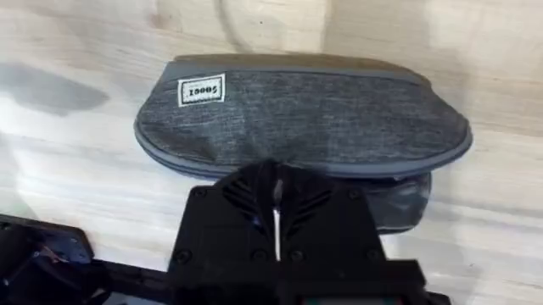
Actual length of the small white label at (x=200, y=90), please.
about 36 mm
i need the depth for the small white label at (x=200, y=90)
about 225 mm
